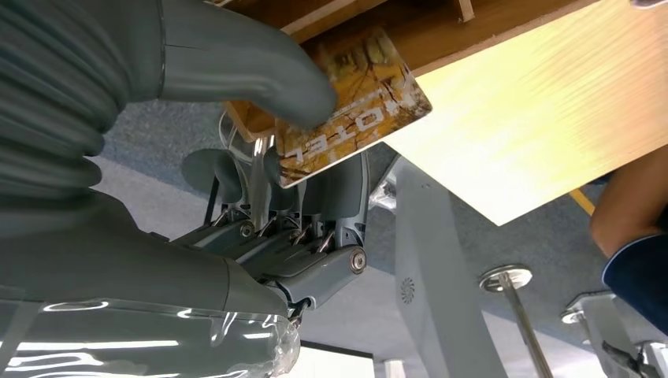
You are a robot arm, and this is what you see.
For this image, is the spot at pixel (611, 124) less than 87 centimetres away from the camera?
Yes
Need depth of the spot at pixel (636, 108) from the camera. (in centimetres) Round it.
36
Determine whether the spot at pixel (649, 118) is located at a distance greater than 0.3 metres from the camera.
Yes
